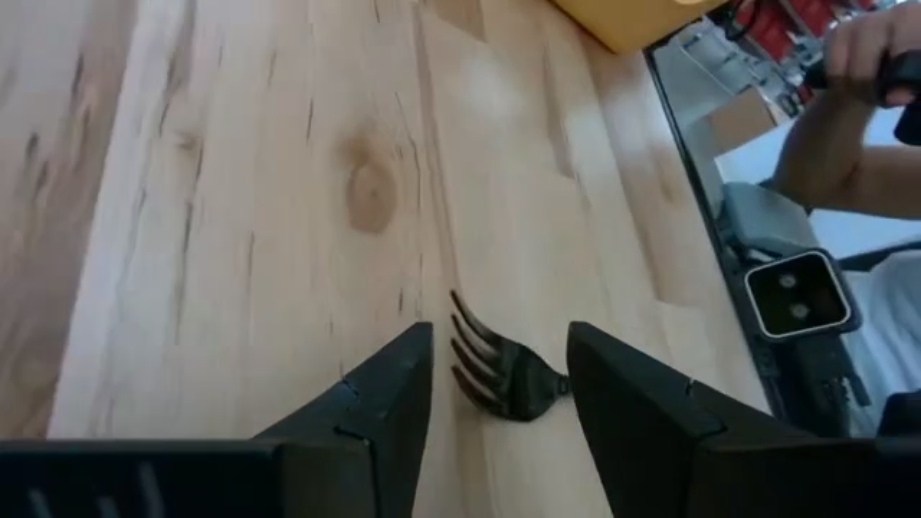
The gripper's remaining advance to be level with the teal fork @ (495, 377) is 2.7 cm.
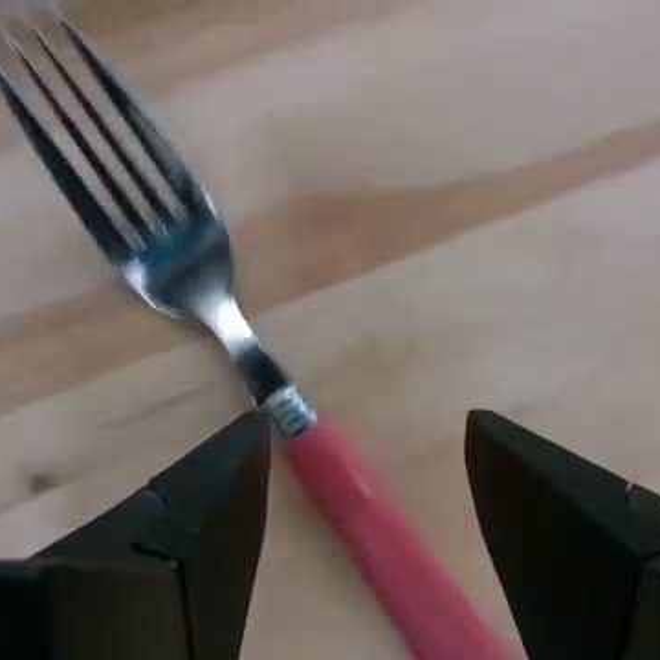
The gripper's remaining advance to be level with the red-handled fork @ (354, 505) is 1.8 cm.
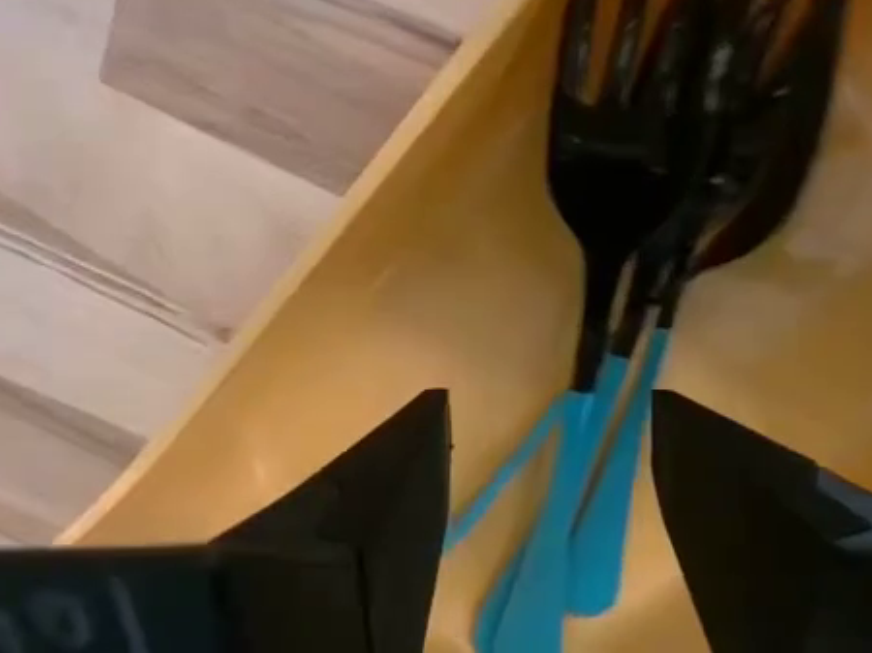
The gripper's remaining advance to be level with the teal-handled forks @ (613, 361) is 4.5 cm.
